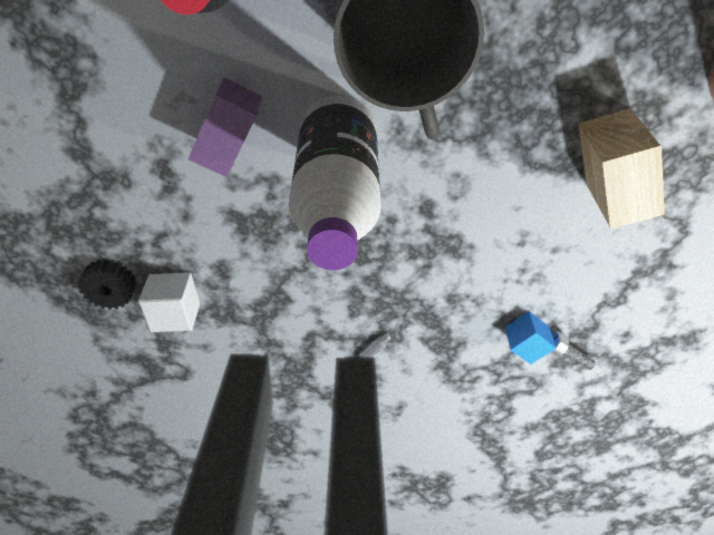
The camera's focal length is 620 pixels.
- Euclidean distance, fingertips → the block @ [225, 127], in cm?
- 36.9 centimeters
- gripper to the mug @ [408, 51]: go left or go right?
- Right
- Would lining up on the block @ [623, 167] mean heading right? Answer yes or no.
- Yes
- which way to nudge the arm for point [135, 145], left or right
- Left
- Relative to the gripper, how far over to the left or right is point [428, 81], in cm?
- Right 5.1 centimeters
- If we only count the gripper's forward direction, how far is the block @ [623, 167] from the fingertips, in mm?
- 320 millimeters
